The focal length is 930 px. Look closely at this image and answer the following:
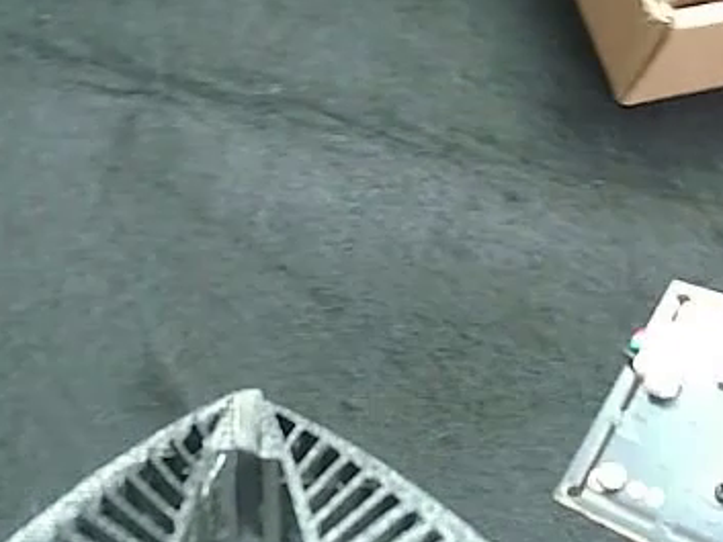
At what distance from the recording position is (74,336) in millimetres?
218

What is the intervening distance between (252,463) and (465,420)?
0.367 ft

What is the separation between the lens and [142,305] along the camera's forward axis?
22.3cm

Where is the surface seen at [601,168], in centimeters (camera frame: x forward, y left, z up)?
(25.7, -6.5, 2.8)

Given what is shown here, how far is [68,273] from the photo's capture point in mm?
223

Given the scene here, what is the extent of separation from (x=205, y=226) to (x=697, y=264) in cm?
13.1

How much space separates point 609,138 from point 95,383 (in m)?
0.15

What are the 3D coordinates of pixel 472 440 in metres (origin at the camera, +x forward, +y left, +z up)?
(0.224, -0.026, -0.041)

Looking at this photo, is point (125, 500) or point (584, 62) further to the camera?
point (584, 62)

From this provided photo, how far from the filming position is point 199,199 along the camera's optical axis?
0.24 metres

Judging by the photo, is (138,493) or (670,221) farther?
(670,221)

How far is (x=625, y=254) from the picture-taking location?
250 mm

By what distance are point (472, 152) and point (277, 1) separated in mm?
70

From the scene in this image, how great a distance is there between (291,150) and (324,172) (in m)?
0.01

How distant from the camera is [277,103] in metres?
0.25

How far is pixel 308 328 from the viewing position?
8.95 inches

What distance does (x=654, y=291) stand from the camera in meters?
0.25

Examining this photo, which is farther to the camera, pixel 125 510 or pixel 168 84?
pixel 168 84

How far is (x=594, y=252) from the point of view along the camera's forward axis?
248mm

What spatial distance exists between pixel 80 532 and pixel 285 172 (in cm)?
15.0

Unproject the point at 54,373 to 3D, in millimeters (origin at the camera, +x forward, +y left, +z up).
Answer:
(215, 72, -24)
